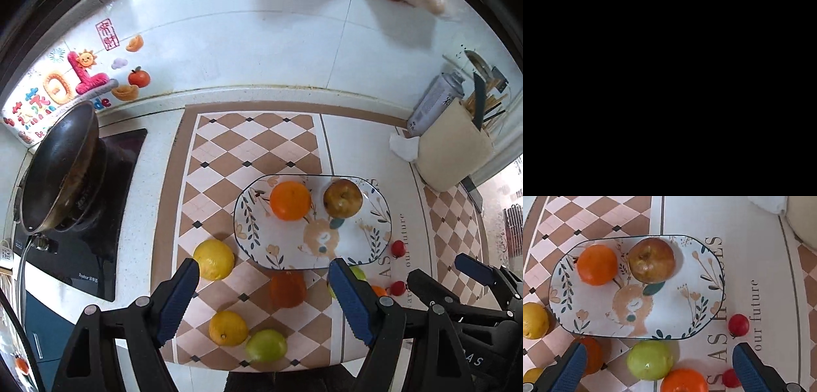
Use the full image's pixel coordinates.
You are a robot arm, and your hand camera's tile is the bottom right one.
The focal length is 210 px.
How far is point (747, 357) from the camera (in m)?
0.095
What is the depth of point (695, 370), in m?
0.277
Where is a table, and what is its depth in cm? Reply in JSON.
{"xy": [745, 210], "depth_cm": 34.5}
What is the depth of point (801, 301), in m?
0.283
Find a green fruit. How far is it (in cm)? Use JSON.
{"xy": [649, 360], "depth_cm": 24.4}
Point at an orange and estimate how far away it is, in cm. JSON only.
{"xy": [684, 391], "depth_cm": 23.0}
